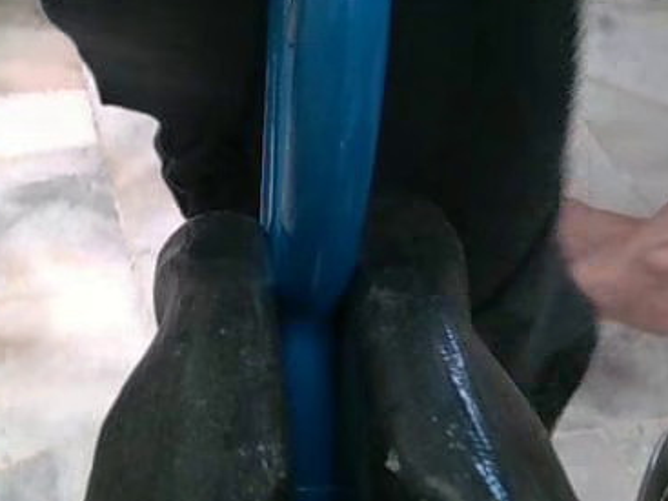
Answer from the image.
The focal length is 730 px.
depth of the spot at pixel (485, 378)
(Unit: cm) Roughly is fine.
6
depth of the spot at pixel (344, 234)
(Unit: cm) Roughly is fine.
7
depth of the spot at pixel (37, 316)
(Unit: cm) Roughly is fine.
85
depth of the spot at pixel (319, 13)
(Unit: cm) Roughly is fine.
7
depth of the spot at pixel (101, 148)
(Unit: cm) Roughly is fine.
98
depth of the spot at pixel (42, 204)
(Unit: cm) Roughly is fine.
93
